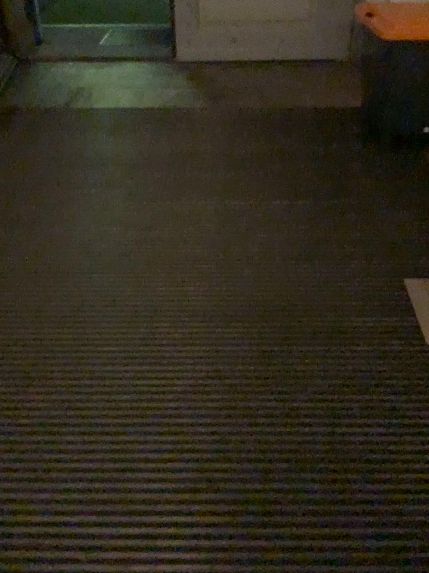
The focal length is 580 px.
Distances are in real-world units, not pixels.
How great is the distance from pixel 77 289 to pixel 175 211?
763 mm

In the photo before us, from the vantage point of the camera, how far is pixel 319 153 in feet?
11.4

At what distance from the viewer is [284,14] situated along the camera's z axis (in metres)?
4.78

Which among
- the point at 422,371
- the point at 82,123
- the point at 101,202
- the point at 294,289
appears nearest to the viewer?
the point at 422,371

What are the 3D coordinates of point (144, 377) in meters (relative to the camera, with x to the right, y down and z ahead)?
(-0.23, 0.30, 1.95)

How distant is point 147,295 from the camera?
2.33 meters

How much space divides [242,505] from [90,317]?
3.19 feet

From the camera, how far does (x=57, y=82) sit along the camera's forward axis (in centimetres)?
479

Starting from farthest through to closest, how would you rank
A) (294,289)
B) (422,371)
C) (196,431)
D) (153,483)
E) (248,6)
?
(248,6) → (294,289) → (422,371) → (196,431) → (153,483)

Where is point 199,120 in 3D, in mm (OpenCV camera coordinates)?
(-104, -1139, 3970)

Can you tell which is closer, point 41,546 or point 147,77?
point 41,546

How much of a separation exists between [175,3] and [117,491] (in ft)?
14.3

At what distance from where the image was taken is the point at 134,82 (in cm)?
472

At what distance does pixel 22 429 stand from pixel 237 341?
2.50 ft

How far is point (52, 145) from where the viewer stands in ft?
12.0

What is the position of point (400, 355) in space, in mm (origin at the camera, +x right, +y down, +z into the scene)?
(641, 236, 2010)

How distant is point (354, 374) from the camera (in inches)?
76.4

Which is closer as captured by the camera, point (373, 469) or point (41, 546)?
point (41, 546)

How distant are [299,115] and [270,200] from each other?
1316 millimetres

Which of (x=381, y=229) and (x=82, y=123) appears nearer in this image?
(x=381, y=229)

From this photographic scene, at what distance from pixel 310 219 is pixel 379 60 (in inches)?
41.7

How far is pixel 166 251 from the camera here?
2.60 metres

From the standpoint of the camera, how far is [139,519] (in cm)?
153
